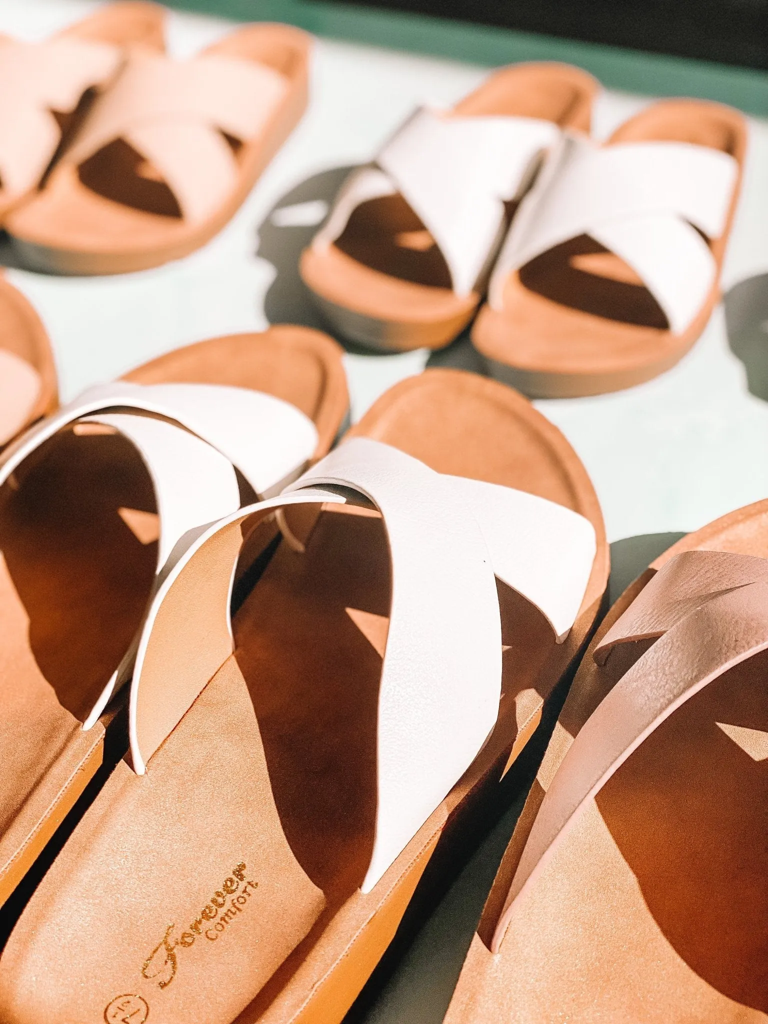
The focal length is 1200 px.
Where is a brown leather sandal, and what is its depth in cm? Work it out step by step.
Location: (168, 155)
Opposite edges: (31, 265), (309, 38)
Span in pixels = √((309 - 31)² + (265 - 38)²) = 359 px
Physical span ≈ 18.5 cm
Distance = focal length × physical span / span in pixels = 1200 × 18.5 / 359 = 61.8 cm
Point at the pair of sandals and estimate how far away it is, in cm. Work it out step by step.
Location: (559, 245)
Opposite edges: (301, 260), (734, 208)
Span in pixels = √((734 - 301)² + (260 - 208)²) = 436 px
Physical span ≈ 20.0 cm
Distance = focal length × physical span / span in pixels = 1200 × 20.0 / 436 = 55.0 cm
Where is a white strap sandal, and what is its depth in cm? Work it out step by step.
Location: (615, 254)
Opposite edges: (519, 385), (722, 107)
Span in pixels = √((722 - 519)² + (385 - 107)²) = 344 px
Physical span ≈ 15.3 cm
Distance = focal length × physical span / span in pixels = 1200 × 15.3 / 344 = 53.4 cm
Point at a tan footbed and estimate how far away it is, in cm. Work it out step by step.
Location: (599, 290)
Opposite edges: (529, 394), (730, 108)
Span in pixels = √((730 - 529)² + (394 - 108)²) = 350 px
Physical span ≈ 15.6 cm
Distance = focal length × physical span / span in pixels = 1200 × 15.6 / 350 = 53.5 cm
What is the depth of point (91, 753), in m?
0.433
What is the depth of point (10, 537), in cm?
50.2
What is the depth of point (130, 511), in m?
0.508
